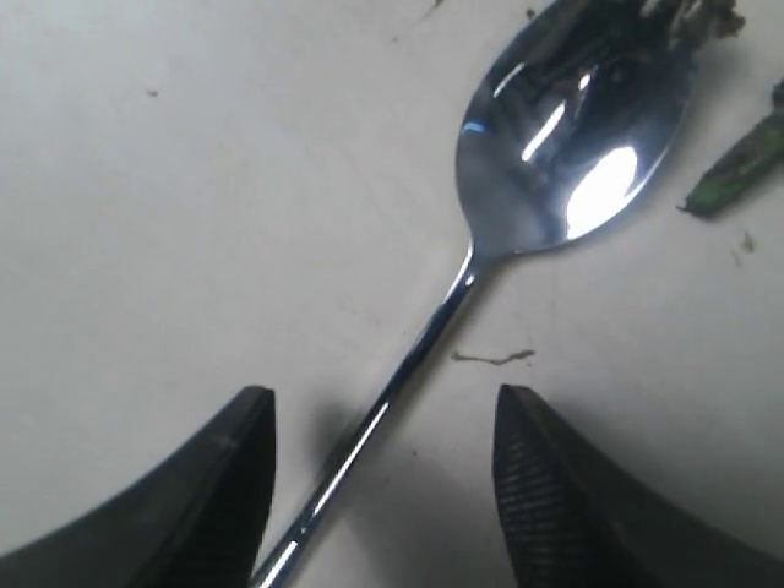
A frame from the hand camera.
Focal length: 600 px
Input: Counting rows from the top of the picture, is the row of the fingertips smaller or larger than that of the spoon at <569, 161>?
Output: The row number is larger for the fingertips.
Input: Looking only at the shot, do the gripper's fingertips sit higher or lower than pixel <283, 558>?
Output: The gripper's fingertips are higher in the shot.
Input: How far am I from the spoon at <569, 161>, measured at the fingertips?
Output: Distance is 66mm.
